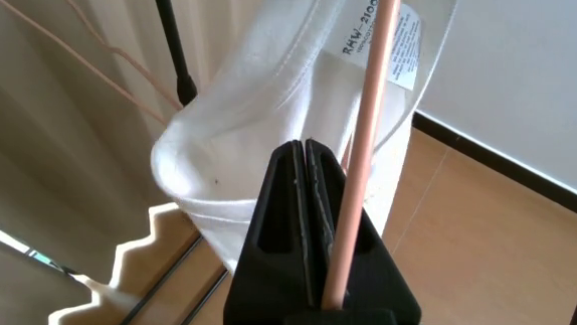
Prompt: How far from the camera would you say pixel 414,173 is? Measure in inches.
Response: 61.0in

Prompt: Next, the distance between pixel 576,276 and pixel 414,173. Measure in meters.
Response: 0.698m

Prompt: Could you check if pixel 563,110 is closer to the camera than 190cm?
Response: yes

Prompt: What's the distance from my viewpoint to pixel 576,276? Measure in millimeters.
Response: 1275mm

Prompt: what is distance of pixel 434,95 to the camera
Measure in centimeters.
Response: 157.2cm

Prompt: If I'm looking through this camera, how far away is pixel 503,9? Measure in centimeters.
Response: 119.1cm

